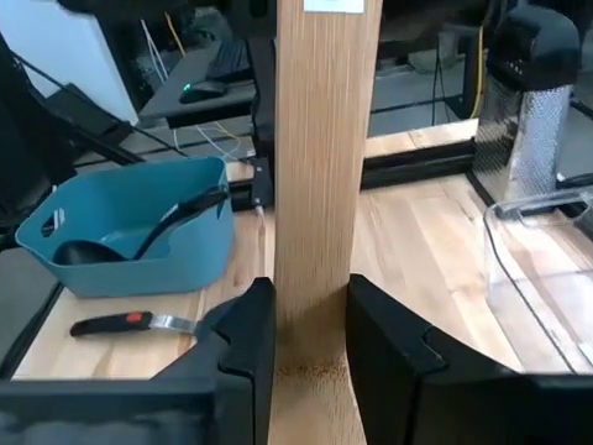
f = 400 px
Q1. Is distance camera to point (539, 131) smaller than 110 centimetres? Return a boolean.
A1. true

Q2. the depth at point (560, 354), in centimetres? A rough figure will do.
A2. 40 centimetres

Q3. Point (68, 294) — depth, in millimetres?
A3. 579 millimetres

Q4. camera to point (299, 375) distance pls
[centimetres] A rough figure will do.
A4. 11 centimetres

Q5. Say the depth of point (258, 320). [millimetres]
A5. 77 millimetres

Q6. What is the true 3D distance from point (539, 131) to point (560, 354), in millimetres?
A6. 261 millimetres

